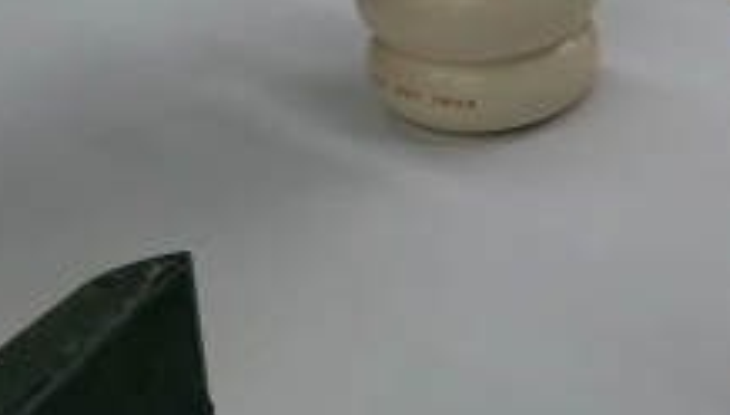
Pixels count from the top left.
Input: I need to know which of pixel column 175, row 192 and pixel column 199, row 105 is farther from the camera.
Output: Pixel column 199, row 105 is farther.
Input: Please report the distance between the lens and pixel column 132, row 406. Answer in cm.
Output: I'd estimate 7.6 cm.
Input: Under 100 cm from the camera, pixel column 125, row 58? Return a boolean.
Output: true
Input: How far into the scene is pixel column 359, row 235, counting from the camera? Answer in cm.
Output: Maybe 26.5 cm.
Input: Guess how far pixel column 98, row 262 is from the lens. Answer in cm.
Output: Around 27.7 cm.
